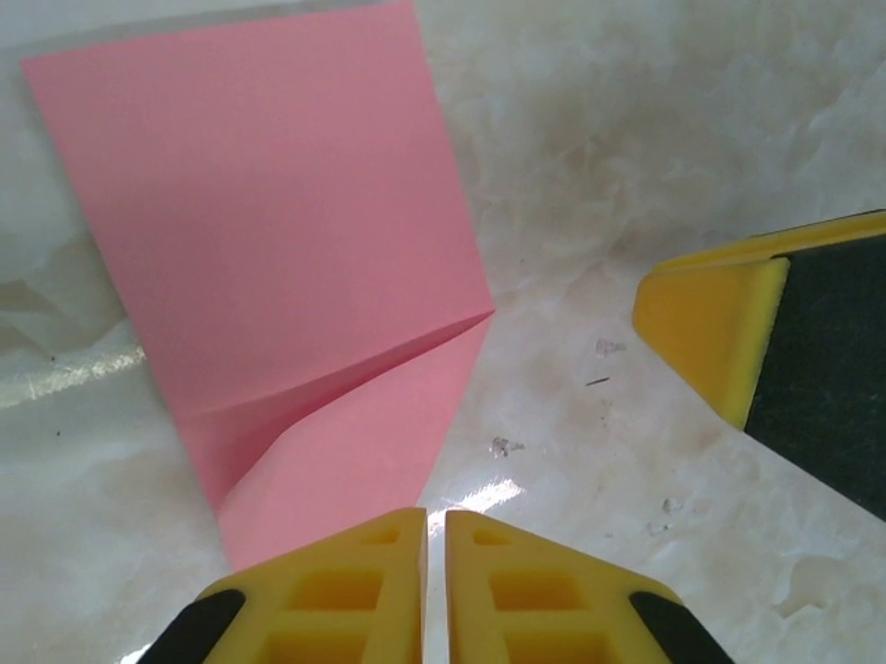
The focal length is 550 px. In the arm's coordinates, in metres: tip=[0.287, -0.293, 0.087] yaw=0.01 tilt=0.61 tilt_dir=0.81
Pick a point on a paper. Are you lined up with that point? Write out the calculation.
Paper: pixel (263, 172)
Going straight down, the gripper lands at: (328, 445)
Gap right in the picture ~ -0.018 m
Gap up in the picture ~ 0.077 m
Picture right, in the arm's axes = (cos(yaw), sin(yaw)) = (cos(0.01), sin(0.01)) = (1.000, 0.010)
Picture up, in the arm's axes = (-sin(yaw), cos(yaw)) = (-0.010, 1.000)
Move = gap right * picture right + gap up * picture up = -0.018 * (1.000, 0.010) + 0.077 * (-0.010, 1.000) = (-0.019, 0.077) m
New position = tip + move = (0.287, -0.293) + (-0.019, 0.077) = (0.268, -0.216) m
Length of the move = sqrt((-0.019)**2 + 0.077**2) = 0.079 m
Lined up (within 0.02 m)? 0.079 >= 0.02, so no
